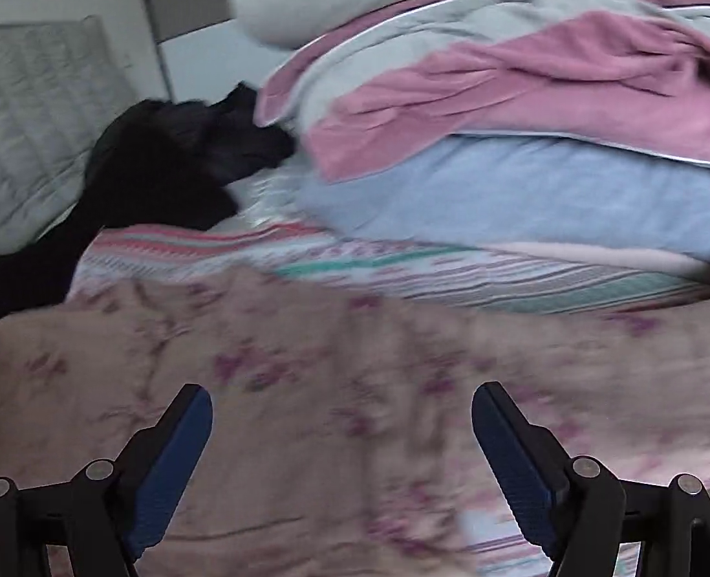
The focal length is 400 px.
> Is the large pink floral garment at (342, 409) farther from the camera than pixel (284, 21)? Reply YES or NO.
NO
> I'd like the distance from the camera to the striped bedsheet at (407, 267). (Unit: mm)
That's 481 millimeters.
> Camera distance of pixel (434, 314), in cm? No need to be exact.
Depth: 36 centimeters.
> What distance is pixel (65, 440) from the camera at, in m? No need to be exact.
0.30 meters, roughly.
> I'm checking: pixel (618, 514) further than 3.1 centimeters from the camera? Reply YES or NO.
YES
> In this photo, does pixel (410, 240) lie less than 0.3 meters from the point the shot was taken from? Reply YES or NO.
NO
